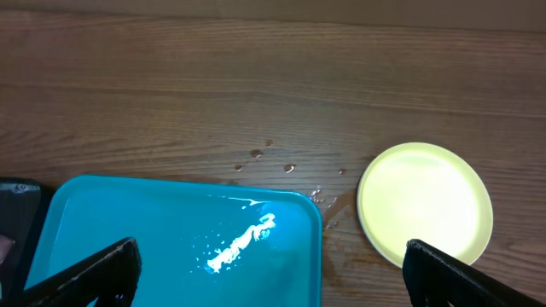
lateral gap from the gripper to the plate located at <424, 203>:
0.228 metres to the right
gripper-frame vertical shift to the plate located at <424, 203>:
0.169 metres down
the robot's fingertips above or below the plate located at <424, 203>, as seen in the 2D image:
below
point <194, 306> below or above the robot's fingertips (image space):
below
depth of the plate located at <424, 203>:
0.411 metres
